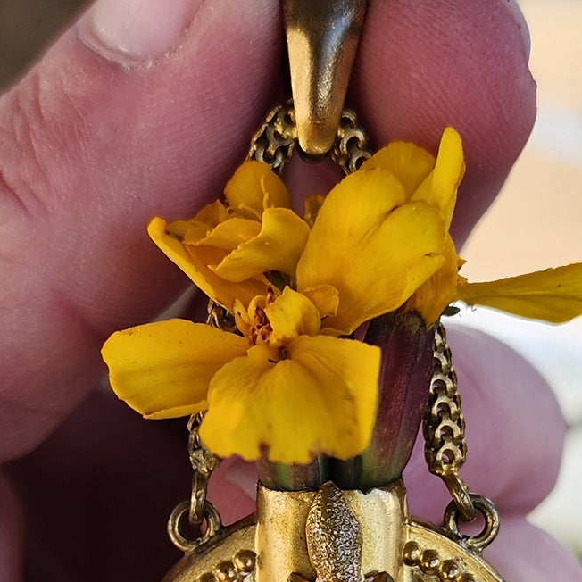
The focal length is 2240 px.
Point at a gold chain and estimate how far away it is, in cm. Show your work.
Position in the image: (452, 452)
Edge pixels: (436, 327), (474, 548)
Size in pixels = sqrt((474 - 436)^2 + (548 - 327)^2) = 224 px
Actual size ≈ 1.8 cm
Depth = focal length * actual size / size in pixels = 2240 * 1.8 / 224 = 18.0 cm
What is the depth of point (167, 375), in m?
0.157
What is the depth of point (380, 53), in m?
0.169
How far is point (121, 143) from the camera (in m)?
0.170
